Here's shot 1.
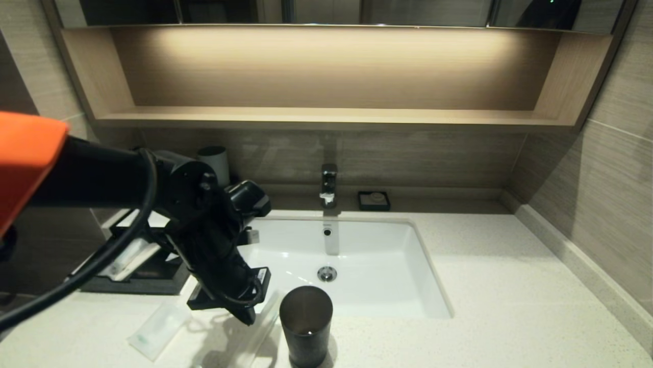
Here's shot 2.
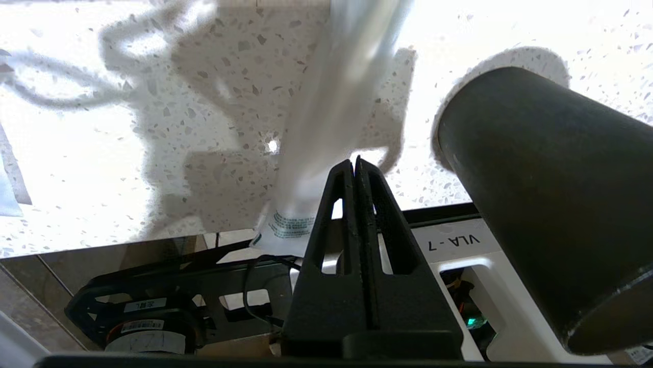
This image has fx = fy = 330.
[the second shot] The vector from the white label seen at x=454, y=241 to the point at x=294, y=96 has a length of 279 millimetres.
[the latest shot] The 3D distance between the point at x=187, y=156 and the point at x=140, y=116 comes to 28 millimetres.
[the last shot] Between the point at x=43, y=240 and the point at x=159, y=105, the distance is 112 millimetres.
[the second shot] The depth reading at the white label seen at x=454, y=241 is 366 millimetres.
